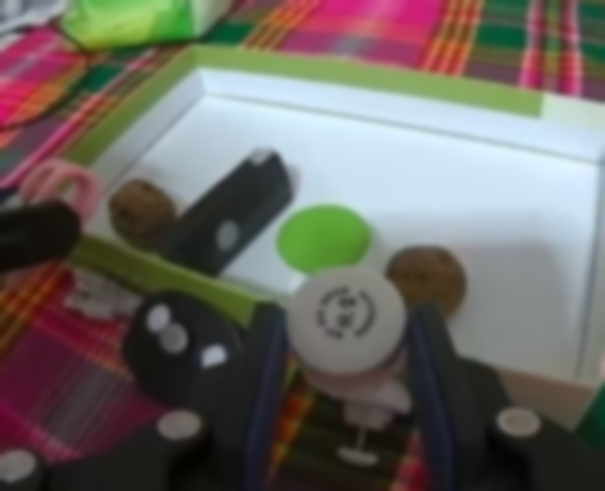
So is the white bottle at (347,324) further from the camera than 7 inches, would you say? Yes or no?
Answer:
No.
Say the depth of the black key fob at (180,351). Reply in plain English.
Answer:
From where the picture was taken, the black key fob at (180,351) is about 7.2 inches away.
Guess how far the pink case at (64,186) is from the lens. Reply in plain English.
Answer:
Relative to the camera, the pink case at (64,186) sits at a depth of 6.8 inches.
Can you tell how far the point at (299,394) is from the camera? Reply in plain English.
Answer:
The point at (299,394) sits 7.5 inches from the camera.
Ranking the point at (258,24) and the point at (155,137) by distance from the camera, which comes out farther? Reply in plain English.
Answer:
Of the two, the point at (258,24) and the point at (155,137), the farther is the point at (258,24).
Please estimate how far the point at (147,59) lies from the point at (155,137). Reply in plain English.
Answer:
The point at (147,59) and the point at (155,137) sit about 4.7 inches from each other.
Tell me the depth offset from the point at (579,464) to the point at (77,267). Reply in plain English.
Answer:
The difference in camera distance, the point at (77,267) minus the point at (579,464), is 6.1 inches.
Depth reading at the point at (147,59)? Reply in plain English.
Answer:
In this image, the depth of the point at (147,59) is roughly 15.3 inches.
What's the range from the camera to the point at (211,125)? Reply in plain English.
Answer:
The point at (211,125) sits 12.2 inches from the camera.
